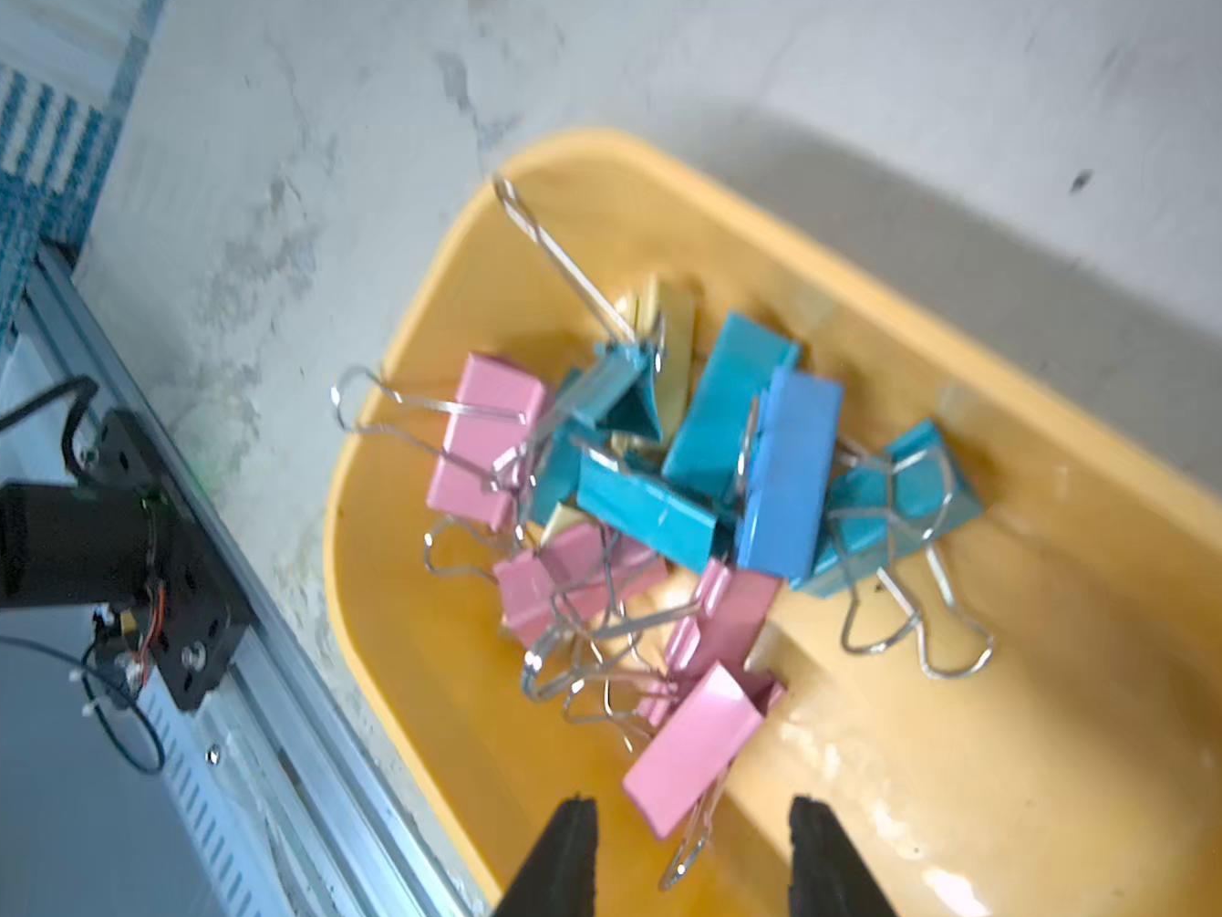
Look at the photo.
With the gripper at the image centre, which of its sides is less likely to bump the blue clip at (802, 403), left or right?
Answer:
Left
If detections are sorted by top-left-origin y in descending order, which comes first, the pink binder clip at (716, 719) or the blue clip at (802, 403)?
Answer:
The pink binder clip
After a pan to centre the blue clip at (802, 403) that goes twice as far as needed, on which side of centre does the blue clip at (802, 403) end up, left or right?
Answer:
Left
